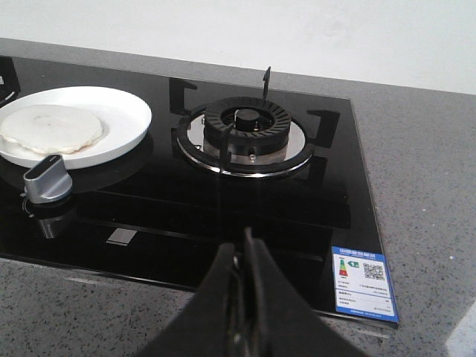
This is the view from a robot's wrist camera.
[request] What width must the gripper clear to close on the blue energy label at pixel 362,282 in m? Just the number.
[reply] 0.048
[request] How long would a straight line from the white plate at pixel 128,111 to the blue energy label at pixel 362,282 be in m? Just the number.
[reply] 0.358
[request] Find which of the blue energy label at pixel 362,282 and the white plate at pixel 128,111 lies farther from the camera.
[reply] white plate
